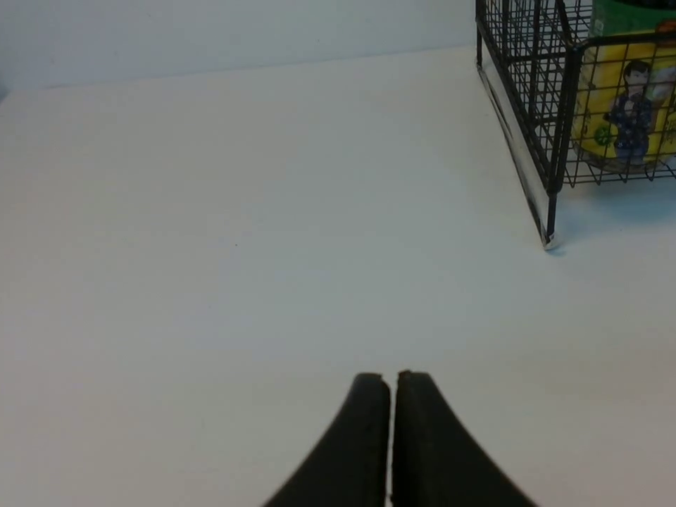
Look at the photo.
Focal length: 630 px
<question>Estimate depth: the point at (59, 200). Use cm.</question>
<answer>43.1 cm</answer>
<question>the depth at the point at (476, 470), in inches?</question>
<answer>3.2 in</answer>
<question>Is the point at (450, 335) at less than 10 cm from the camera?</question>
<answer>no</answer>
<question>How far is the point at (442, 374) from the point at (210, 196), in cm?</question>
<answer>20.5 cm</answer>
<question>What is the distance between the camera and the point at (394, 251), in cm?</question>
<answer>36.0 cm</answer>
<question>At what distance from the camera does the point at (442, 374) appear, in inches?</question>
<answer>11.4 in</answer>
